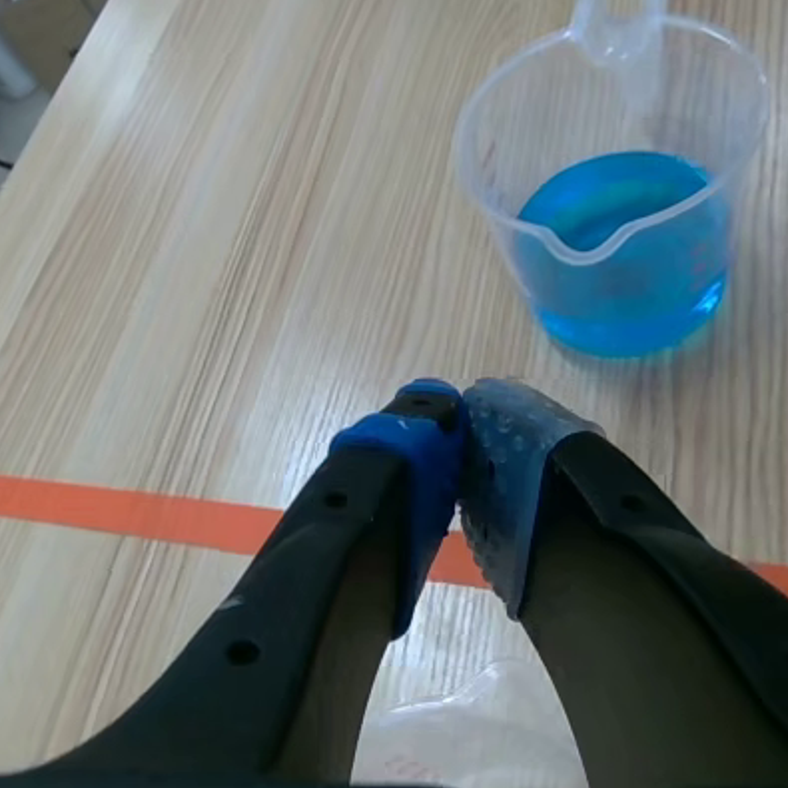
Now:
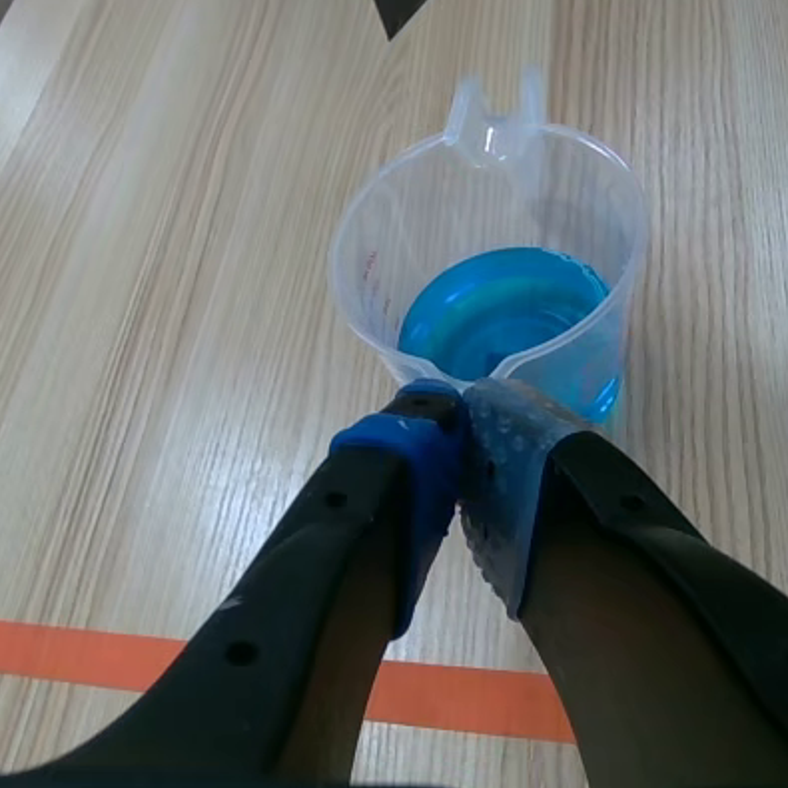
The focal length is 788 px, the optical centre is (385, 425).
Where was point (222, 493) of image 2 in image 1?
[331, 383]
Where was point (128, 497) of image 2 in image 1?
[243, 385]
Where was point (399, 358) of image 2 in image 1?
[520, 225]
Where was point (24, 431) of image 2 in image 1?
[147, 326]
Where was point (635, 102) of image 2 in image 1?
[754, 23]
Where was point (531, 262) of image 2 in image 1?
[646, 167]
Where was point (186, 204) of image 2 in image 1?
[303, 124]
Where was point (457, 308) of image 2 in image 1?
[568, 208]
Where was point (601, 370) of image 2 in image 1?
[711, 256]
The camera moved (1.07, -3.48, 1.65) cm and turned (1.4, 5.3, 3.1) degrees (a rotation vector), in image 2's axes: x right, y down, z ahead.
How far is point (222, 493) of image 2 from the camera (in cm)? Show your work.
In image 1: (331, 383)
Lens distortion: small
Without the rotation = (331, 383) rotated by (-1.4, -5.3, -3.1) degrees = (256, 407)
Shift in y = 407 − 493 = -86 px
Pixels from centre = 407 − 425 = -18 px
Depth = (focal length × move down − pixels from centre × move ahead) ÷ shift = (788 × (-3.48) − (-18) × 1.65) ÷ (-86) = (-2742.24 − (-29.7)) ÷ (-86) = -2712.54 ÷ (-86) = 31.5 cm
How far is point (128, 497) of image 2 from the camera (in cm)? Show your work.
In image 1: (243, 385)
Lens distortion: small
Without the rotation = (243, 385) rotated by (-1.4, -5.3, -3.1) degrees = (165, 414)
Shift in y = 414 − 497 = -83 px
Pixels from centre = 414 − 425 = -11 px
Depth = (focal length × move down − pixels from centre × move ahead) ÷ shift = (788 × (-3.48) − (-11) × 1.65) ÷ (-83) = (-2742.24 − (-18.15)) ÷ (-83) = -2724.09 ÷ (-83) = 32.8 cm
